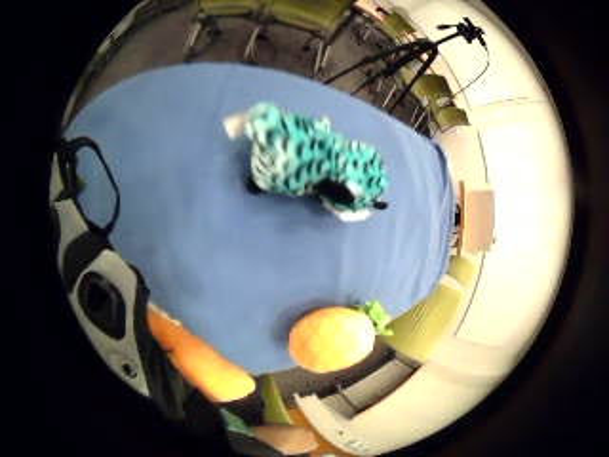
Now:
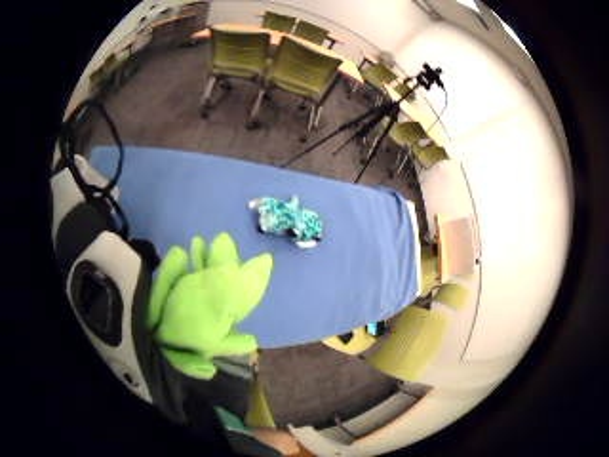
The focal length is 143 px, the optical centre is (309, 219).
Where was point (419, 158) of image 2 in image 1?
[437, 119]
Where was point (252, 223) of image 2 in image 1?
[236, 171]
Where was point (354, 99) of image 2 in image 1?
[366, 46]
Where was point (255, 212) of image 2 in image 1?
[242, 141]
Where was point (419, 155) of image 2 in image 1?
[438, 114]
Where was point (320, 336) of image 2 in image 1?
hidden
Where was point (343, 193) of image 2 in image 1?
[391, 131]
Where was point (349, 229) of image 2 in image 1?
[402, 186]
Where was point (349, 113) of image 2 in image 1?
[360, 59]
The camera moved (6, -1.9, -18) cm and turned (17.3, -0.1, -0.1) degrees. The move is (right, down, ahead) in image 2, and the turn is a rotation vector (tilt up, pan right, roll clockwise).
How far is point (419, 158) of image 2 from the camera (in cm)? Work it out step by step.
Match in image 1: (437, 119)
Lens distortion: too large to triangulate
Depth ~ 170.9 cm
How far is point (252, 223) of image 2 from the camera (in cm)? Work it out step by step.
Match in image 1: (236, 171)
Lens distortion: too large to triangulate
Depth ~ 32.0 cm
